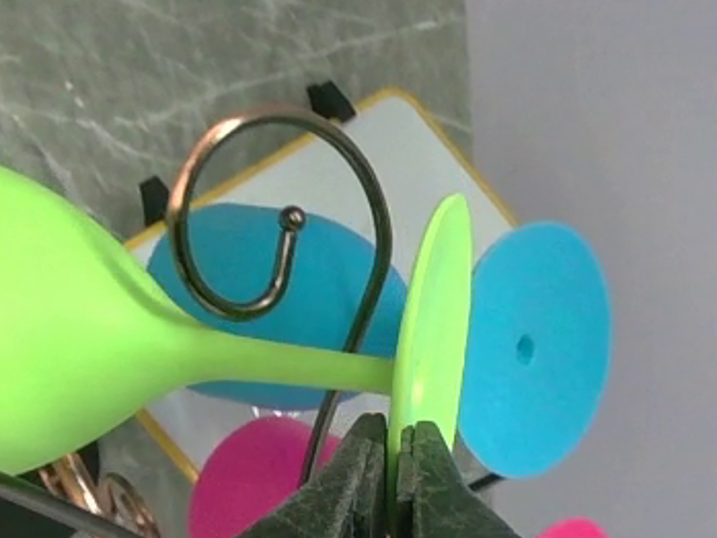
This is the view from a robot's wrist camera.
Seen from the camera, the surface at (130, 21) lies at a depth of 50.0 centimetres.
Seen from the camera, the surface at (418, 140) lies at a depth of 59.1 centimetres.
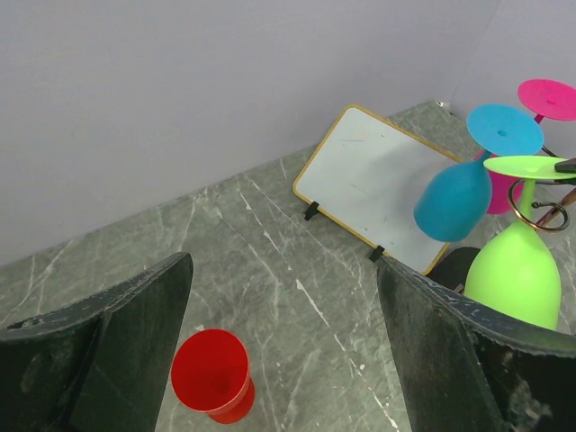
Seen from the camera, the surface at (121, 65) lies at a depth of 47.2 centimetres.
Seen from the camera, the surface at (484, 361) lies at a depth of 7.1 centimetres.
